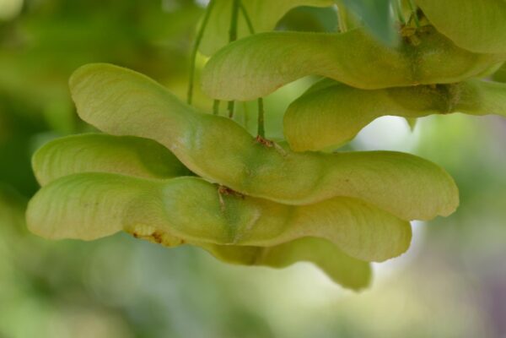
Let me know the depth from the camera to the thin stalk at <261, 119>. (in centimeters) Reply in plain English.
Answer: The range from the camera to the thin stalk at <261, 119> is 27.7 centimeters.
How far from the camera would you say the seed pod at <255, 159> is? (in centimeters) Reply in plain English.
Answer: In camera coordinates, the seed pod at <255, 159> has a depth of 26.6 centimeters.
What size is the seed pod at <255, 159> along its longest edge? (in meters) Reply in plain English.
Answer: The object referred to as the seed pod at <255, 159> is roughly 0.068 meters long.
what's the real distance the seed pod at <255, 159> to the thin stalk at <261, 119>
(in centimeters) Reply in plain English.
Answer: The real-world distance between the seed pod at <255, 159> and the thin stalk at <261, 119> is approximately 1.3 centimeters.
